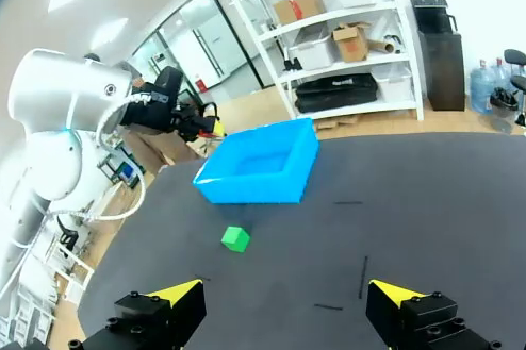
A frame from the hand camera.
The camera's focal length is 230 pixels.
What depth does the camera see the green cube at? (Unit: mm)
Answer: 348
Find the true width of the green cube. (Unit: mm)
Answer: 42
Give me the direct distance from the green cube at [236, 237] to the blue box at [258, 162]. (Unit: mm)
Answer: 230
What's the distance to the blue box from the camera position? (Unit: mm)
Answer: 519
